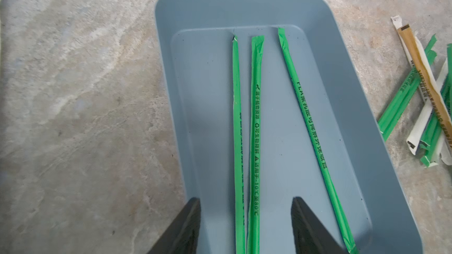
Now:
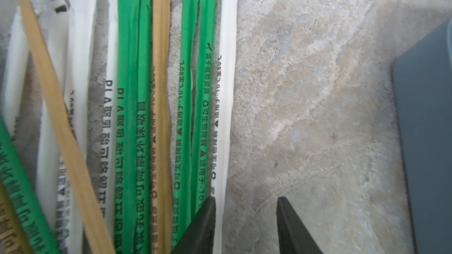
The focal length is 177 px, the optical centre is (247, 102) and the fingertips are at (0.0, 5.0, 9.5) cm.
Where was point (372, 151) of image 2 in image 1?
[155, 104]
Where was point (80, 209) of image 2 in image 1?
out of view
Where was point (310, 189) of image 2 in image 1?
[97, 144]
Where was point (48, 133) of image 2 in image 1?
out of view
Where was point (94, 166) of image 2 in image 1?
out of view
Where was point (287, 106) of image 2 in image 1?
[70, 84]
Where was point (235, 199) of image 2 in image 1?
[13, 172]
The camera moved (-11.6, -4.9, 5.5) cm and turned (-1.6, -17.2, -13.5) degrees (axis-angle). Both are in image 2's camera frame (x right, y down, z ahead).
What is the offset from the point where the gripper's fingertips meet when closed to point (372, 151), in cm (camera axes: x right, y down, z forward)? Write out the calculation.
In image 1: (155, 104)
Lens distortion: small
With the camera's turn undone = (155, 104) rotated by (1.6, 17.2, 13.5) degrees = (217, 86)
Disparity in x = 217 - 372 = -155 px
Pixels from centre = 217 - 247 = -30 px
Depth = (focal length · move right - pixels from centre · move ahead) / disparity = (177 · (-11.6) - (-30) · 5.5) / (-155) = (-2053.2 - (-165)) / (-155) = -1888.2 / (-155) = 12.2 cm
Right of the camera ≈ 8.7 cm
Down from the camera ≈ 3.1 cm
From the fingertips = (right, down, depth) - fingertips = (8.7, 3.1, 12.2) - (0.0, 5.0, 9.5) = (8.7, -1.9, 2.7) cm
Would the fingertips close on that exact spot? no
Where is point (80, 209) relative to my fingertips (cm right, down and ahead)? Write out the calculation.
In image 1: out of view, so can't triangulate
Estimated depth ≈ 8.9 cm
Right of the camera ≈ -8.4 cm
Down from the camera ≈ 5.0 cm
From the fingertips = (right, down, depth) - fingertips = (-8.4, 5.0, 8.9) - (0.0, 5.0, 9.5) = (-8.4, 0.0, -0.6) cm
Would the fingertips close on that exact spot? no
